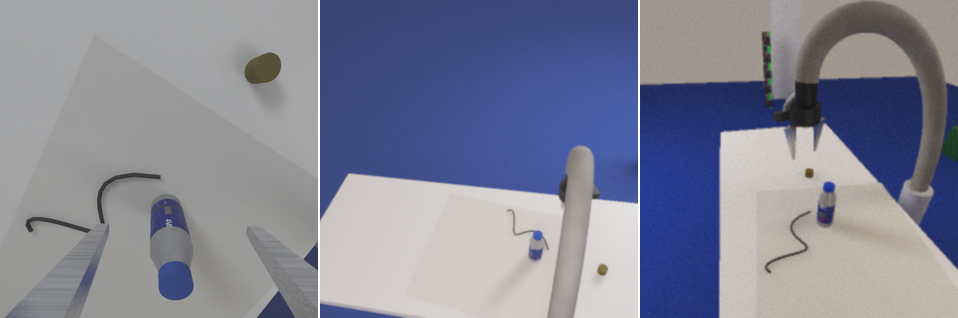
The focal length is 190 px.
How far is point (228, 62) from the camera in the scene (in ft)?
0.774

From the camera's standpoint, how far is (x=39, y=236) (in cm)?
29.5

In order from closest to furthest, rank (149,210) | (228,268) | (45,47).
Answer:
(45,47) < (149,210) < (228,268)

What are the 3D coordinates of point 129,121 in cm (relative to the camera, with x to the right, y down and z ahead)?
(-3.9, -4.9, 25.1)

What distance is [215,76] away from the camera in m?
0.240

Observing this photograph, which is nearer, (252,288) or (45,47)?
(45,47)

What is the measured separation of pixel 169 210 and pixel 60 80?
20.7 centimetres

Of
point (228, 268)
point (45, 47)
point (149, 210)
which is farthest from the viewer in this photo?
point (228, 268)

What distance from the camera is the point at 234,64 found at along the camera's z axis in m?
0.237

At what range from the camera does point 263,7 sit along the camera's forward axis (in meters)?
0.221

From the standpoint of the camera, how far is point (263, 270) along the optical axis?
32.7 cm

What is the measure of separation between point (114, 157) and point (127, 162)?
19 mm

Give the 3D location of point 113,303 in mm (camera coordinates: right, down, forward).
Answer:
(-81, 254, 338)

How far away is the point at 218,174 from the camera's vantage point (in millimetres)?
275

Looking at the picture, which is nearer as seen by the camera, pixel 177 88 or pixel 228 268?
pixel 177 88

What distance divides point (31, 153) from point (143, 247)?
0.215 meters

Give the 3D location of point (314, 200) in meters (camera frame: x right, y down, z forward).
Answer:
(0.232, 0.062, 0.292)

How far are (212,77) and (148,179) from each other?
15.7 cm

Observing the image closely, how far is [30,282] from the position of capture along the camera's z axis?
320 mm

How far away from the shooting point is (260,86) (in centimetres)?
24.5

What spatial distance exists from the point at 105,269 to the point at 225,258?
0.648 feet

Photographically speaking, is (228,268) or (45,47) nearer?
(45,47)

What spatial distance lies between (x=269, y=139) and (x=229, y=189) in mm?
87
